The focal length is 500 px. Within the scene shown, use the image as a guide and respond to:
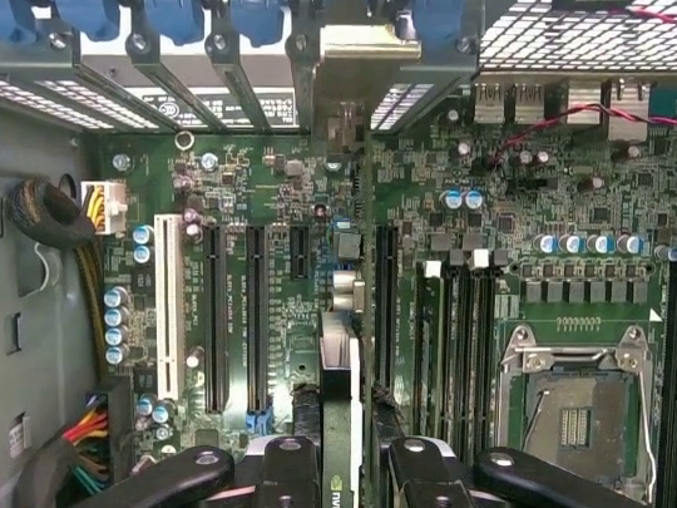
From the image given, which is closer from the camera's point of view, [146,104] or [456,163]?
[146,104]

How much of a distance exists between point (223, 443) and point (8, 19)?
200 millimetres

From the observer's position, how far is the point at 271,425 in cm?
24.1

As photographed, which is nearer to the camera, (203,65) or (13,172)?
(203,65)

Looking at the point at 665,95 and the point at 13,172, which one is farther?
the point at 665,95

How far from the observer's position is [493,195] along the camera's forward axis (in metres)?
0.239

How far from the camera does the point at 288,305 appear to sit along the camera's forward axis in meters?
0.238

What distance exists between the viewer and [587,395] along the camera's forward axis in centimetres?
24.8

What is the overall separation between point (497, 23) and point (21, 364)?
0.204 m

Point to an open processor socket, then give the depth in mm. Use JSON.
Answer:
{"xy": [573, 407], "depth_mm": 248}

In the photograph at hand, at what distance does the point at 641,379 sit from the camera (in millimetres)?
246

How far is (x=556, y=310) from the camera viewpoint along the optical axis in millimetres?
245

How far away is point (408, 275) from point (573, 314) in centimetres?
8.4

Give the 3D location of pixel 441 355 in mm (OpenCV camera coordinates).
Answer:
(50, 49, 243)

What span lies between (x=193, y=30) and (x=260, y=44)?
0.052ft

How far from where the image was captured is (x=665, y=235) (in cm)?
24.5

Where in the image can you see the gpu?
[341, 378]

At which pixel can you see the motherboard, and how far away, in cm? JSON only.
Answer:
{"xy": [291, 196], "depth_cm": 23.4}

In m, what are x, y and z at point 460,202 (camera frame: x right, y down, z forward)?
(0.056, -0.024, 0.229)

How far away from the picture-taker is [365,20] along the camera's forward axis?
122 millimetres
